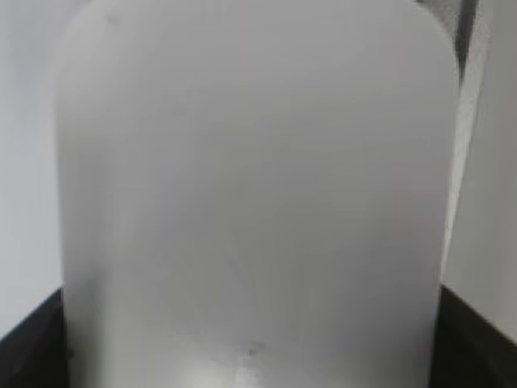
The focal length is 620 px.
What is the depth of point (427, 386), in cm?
10.3
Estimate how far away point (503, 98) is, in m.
0.159
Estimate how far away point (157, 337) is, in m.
0.098
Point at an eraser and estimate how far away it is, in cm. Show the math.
Position in the image: (250, 204)
Edges: (63, 251), (440, 251)
Size in the image = 440 - 63 = 377 px
Real size ≈ 5.8 cm
Distance from the camera = focal length * real size / size in the image = 620 * 5.8 / 377 = 9.5 cm
